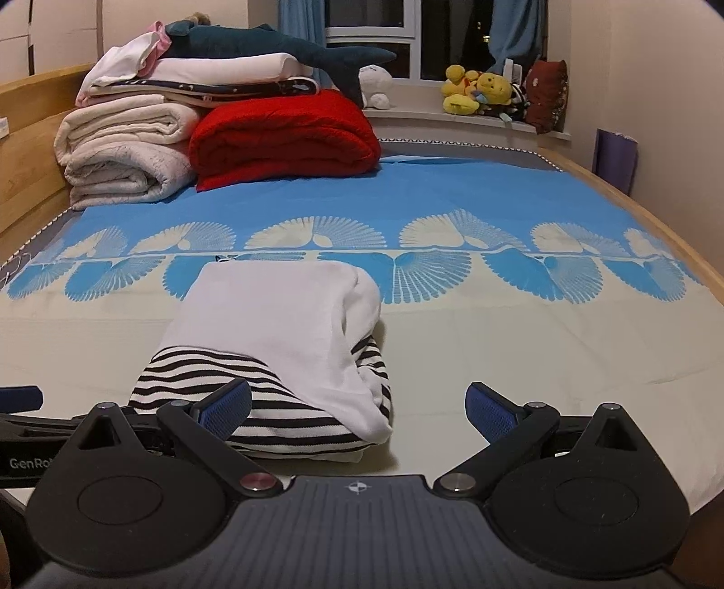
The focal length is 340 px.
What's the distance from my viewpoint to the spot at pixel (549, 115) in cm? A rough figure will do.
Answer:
122 cm
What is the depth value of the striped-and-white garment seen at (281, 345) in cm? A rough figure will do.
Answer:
34 cm
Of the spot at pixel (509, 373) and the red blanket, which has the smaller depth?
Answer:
the spot at pixel (509, 373)
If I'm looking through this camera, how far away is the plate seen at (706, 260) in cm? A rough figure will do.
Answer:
not in view
